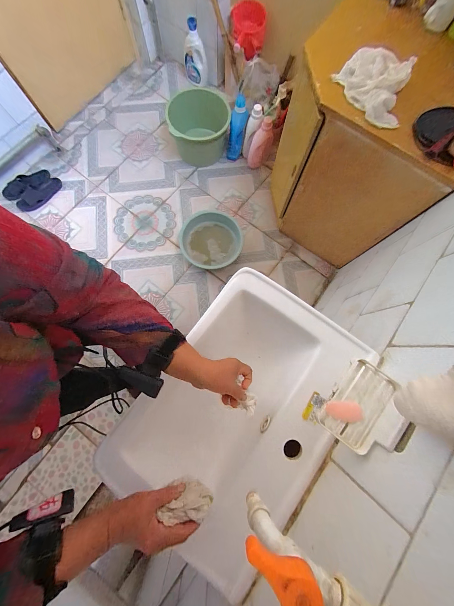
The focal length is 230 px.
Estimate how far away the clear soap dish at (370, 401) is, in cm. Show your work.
Edges: (332, 397), (404, 443)
True size ~ 13.3 cm
Apparent size = sqrt((404 - 332)**2 + (443 - 397)**2) = 85 px
Depth = focal length * true size / apparent size = 230 * 13.3 / 85 = 36.0 cm
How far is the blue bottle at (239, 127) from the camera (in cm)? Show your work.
Edges: (242, 94), (232, 161)
True size ~ 40.7 cm
Apparent size = sqrt((242 - 232)**2 + (161 - 94)**2) = 68 px
Depth = focal length * true size / apparent size = 230 * 40.7 / 68 = 137.7 cm
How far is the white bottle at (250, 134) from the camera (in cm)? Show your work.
Edges: (261, 104), (242, 156)
True size ~ 32.9 cm
Apparent size = sqrt((261 - 242)**2 + (156 - 104)**2) = 55 px
Depth = focal length * true size / apparent size = 230 * 32.9 / 55 = 137.6 cm
